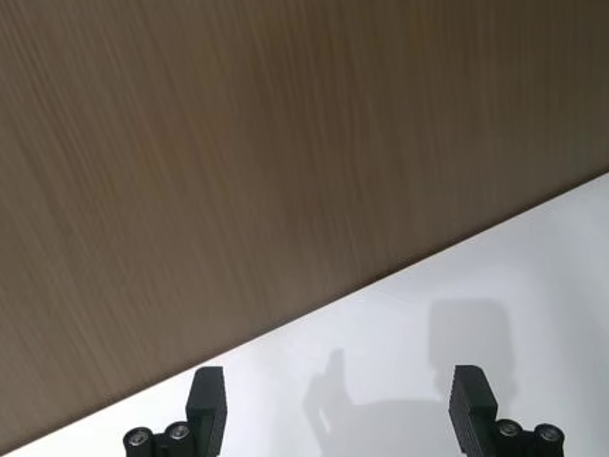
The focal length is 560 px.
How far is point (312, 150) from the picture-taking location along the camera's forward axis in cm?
38.5

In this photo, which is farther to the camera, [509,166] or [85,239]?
[509,166]

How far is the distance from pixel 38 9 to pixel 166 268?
0.530ft

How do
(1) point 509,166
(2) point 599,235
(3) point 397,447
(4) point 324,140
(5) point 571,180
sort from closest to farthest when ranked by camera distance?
(3) point 397,447, (4) point 324,140, (2) point 599,235, (1) point 509,166, (5) point 571,180

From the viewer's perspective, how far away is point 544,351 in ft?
1.066

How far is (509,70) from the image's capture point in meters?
0.435

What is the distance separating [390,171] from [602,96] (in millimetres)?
222

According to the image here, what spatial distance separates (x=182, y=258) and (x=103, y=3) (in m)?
0.155

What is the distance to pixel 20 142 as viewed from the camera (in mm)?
308

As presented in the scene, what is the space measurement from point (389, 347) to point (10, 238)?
0.782 ft

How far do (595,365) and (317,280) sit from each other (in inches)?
7.77

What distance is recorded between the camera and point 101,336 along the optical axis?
1.184 feet

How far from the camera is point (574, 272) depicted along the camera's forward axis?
15.33 inches

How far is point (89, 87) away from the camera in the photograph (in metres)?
0.314

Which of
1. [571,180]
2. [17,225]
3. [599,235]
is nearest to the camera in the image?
[17,225]

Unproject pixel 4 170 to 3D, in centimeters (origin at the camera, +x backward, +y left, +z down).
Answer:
(-30.8, 16.3, -3.1)

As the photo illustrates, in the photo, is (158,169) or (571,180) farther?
(571,180)

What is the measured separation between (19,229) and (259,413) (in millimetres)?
176

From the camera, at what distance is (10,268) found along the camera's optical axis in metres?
0.324

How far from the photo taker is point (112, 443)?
34.0 centimetres

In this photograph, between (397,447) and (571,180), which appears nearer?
(397,447)

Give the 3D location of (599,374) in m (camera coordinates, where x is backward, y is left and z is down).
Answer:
(-0.300, -0.165, 0.081)

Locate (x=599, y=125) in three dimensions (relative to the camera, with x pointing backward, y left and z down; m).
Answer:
(-0.499, -0.266, -0.092)
